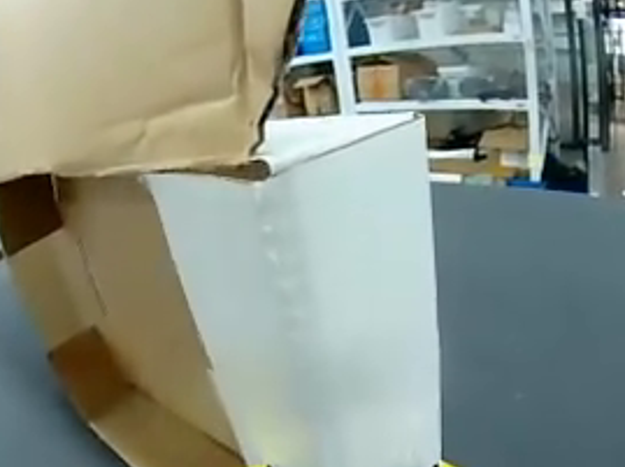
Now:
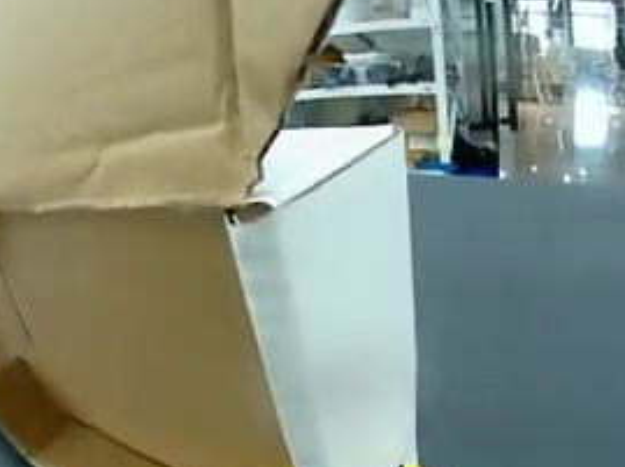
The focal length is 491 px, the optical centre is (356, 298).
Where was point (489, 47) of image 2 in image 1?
[580, 66]
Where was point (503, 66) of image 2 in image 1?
[594, 85]
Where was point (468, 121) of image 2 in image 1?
[559, 140]
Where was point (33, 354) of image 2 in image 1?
[106, 324]
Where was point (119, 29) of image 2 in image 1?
[174, 19]
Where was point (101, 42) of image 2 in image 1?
[159, 31]
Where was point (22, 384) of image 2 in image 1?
[91, 352]
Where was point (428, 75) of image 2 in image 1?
[521, 92]
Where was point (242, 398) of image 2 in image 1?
hidden
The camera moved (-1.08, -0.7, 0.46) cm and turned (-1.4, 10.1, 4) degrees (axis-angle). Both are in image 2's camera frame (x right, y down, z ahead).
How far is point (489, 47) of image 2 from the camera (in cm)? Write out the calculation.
In image 1: (580, 66)
Lens distortion: too large to triangulate
Estimated depth ≈ 219.2 cm
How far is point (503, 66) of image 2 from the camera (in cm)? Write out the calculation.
In image 1: (594, 85)
Lens distortion: too large to triangulate
Estimated depth ≈ 226.4 cm
